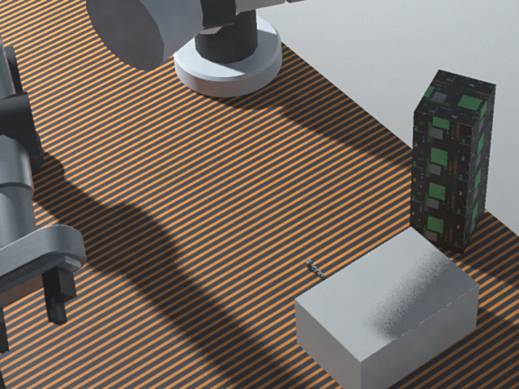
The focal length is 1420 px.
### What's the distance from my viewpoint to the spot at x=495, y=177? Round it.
2.2 metres.

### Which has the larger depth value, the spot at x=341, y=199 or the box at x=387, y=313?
The spot at x=341, y=199.

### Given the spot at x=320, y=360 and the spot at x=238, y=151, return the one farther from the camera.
The spot at x=238, y=151.

